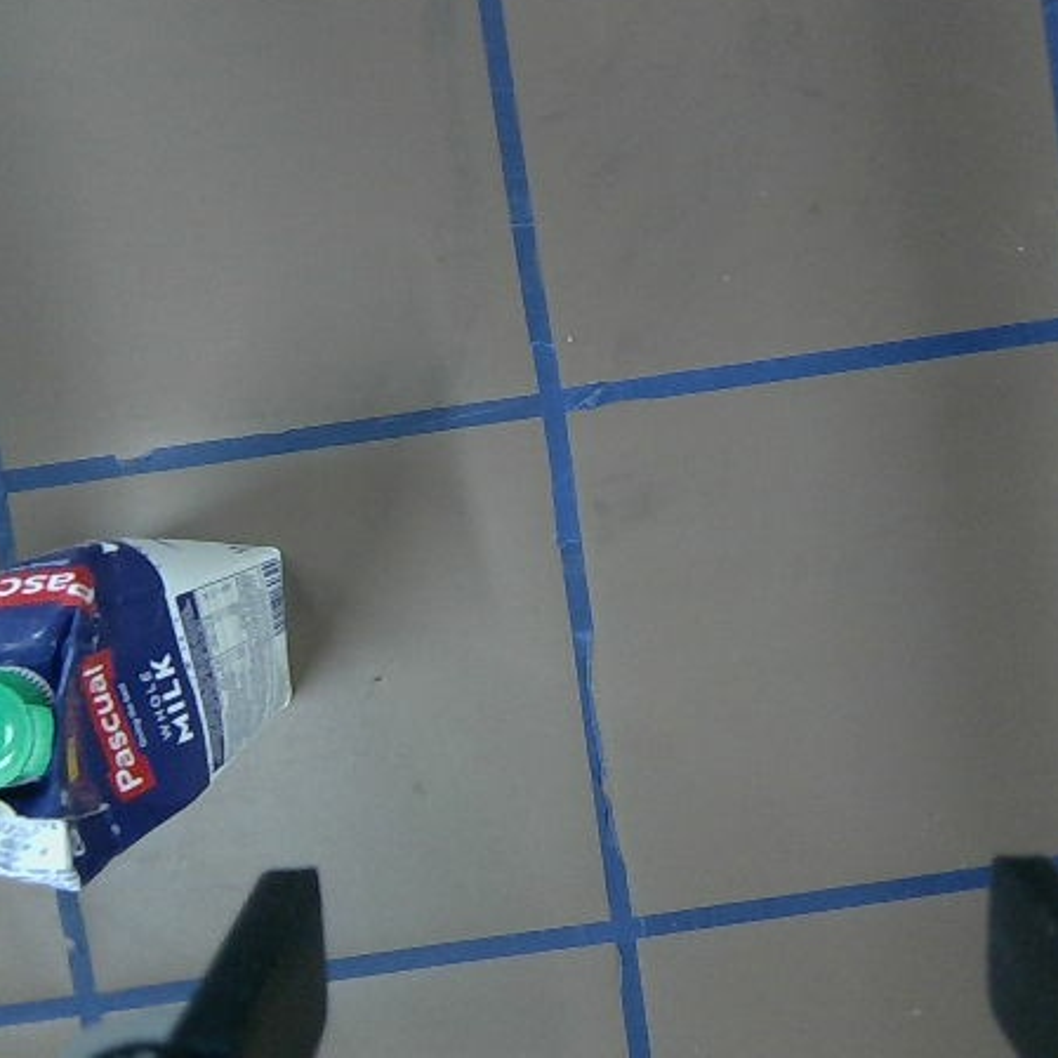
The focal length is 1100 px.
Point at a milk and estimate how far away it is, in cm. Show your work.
Pixel: (67, 717)
Endpoints: (23, 567), (69, 891)
Apparent size = √((69 - 23)² + (891 - 567)²) = 327 px
True size ≈ 9.3 cm
Depth = focal length × true size / apparent size = 1100 × 9.3 / 327 = 31.3 cm
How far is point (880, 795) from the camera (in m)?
0.492
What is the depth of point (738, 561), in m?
0.483
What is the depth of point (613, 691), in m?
0.487
